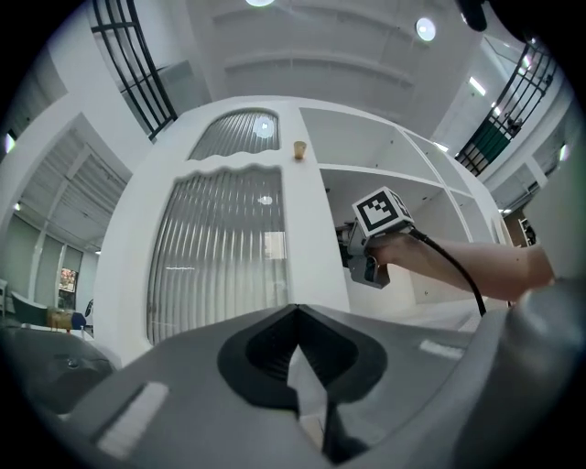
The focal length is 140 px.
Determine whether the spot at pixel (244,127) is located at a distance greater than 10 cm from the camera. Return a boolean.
true

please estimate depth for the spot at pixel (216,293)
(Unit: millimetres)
123 mm

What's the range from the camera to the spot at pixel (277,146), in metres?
0.216 m

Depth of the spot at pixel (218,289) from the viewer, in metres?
0.124 m

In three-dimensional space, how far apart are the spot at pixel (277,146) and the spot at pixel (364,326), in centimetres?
26.7 cm

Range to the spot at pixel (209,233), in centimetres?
14.8 cm

